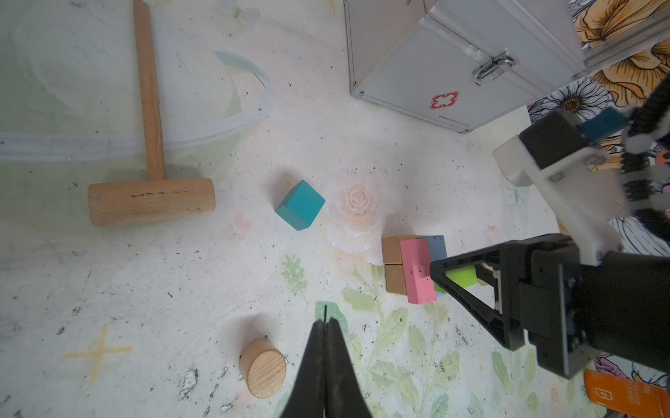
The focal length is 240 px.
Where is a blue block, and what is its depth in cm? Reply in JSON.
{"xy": [301, 205], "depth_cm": 21.1}
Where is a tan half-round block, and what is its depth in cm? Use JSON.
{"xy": [261, 360], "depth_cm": 17.0}
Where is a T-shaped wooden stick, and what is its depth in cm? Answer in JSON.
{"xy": [124, 202], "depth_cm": 15.5}
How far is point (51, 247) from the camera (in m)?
0.153
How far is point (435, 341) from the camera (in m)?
0.292
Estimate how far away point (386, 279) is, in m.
0.274
